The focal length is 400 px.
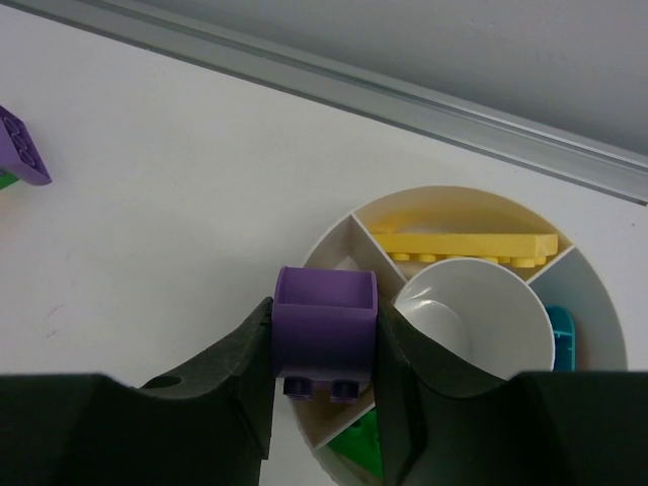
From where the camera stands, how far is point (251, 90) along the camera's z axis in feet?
1.055

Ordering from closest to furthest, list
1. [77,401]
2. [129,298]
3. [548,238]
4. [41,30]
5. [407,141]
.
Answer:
[77,401]
[548,238]
[129,298]
[407,141]
[41,30]

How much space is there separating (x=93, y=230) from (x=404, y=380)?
0.284 m

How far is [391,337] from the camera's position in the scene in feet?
0.333

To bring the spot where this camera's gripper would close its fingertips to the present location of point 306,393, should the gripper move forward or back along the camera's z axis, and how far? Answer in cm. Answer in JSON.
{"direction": "back", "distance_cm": 1.9}

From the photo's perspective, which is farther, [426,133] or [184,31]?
[184,31]

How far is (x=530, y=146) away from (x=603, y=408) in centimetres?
33.2

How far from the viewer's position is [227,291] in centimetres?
27.3

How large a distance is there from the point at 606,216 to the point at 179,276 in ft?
1.008

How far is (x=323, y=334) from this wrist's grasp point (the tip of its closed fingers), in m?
0.030

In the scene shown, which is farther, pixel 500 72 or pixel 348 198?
pixel 500 72

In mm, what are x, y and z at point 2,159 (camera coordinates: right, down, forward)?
(-224, -59, 270)

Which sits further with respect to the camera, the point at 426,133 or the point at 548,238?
the point at 426,133

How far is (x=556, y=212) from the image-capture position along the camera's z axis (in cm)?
28.5

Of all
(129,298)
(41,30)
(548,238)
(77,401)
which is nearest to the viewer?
(77,401)

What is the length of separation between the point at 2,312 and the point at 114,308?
0.079 m

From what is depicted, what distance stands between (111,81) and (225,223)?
164 mm

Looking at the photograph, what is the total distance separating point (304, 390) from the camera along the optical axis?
5.10 inches

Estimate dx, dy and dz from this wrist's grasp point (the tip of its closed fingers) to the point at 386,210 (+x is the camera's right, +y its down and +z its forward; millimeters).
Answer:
(31, -41, 51)

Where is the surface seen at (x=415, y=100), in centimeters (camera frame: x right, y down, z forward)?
(7.4, -12.4, 33.8)

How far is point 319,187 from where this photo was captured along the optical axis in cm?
29.5

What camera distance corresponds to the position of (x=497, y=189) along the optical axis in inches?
11.47

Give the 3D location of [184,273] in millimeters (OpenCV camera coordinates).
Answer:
(-101, 20, 278)

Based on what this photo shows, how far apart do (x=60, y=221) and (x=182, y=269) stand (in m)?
0.103

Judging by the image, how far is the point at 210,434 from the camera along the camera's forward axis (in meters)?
0.058

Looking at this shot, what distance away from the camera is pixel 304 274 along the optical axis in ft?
0.434

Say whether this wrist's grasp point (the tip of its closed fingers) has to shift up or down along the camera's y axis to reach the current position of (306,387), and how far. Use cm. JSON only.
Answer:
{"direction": "down", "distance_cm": 2.3}
